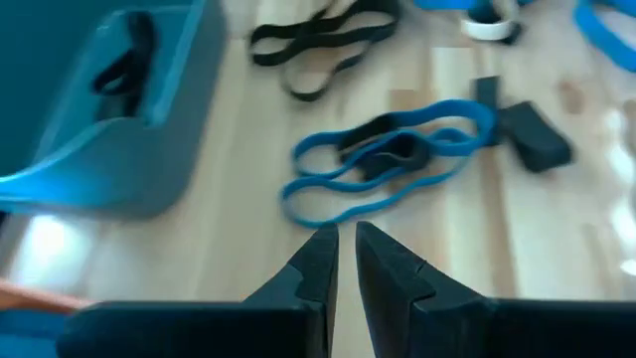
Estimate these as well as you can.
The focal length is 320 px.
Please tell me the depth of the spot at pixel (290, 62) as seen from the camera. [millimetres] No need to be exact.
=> 310
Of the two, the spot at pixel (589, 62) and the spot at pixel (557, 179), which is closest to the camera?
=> spot at pixel (557, 179)
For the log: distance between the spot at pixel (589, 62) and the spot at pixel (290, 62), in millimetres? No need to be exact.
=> 265
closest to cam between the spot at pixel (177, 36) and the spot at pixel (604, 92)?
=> spot at pixel (604, 92)
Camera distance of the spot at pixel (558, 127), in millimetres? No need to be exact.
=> 255
